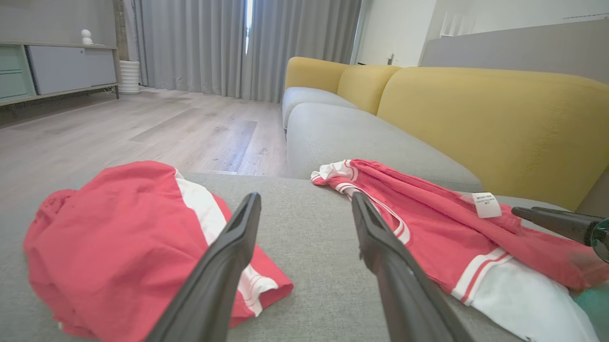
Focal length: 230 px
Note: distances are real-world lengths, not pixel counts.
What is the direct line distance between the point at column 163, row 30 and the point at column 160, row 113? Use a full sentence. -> A straight line from the point at column 163, row 30 to the point at column 160, row 113 would be 1.78 m long.
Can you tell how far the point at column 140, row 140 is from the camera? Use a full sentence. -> From where the picture was taken, the point at column 140, row 140 is about 1.45 m away.
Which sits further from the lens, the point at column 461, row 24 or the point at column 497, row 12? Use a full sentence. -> Between the point at column 497, row 12 and the point at column 461, row 24, the one lying at greater depth is the point at column 461, row 24.
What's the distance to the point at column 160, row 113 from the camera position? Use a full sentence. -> From the viewpoint of this photo, the point at column 160, row 113 is 2.06 m away.
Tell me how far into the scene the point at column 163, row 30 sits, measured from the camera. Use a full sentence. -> The point at column 163, row 30 appears at a camera distance of 2.99 m.
